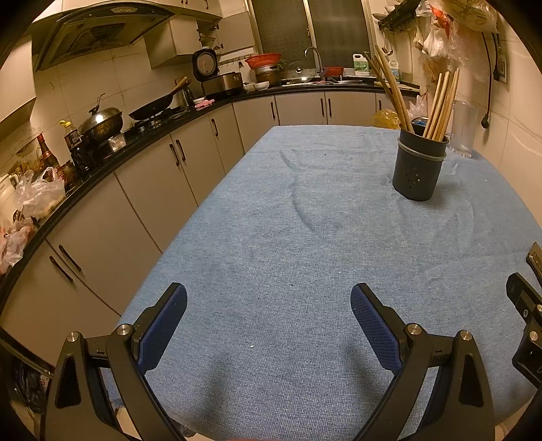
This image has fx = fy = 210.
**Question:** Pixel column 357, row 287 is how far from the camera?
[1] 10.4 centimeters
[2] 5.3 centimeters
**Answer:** [1] 10.4 centimeters

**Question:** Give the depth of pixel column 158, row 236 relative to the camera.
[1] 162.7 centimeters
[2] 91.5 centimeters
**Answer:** [2] 91.5 centimeters

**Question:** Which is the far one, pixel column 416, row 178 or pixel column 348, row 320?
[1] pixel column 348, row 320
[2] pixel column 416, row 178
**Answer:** [2] pixel column 416, row 178

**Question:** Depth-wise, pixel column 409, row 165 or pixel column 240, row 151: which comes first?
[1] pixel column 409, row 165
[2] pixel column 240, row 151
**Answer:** [1] pixel column 409, row 165

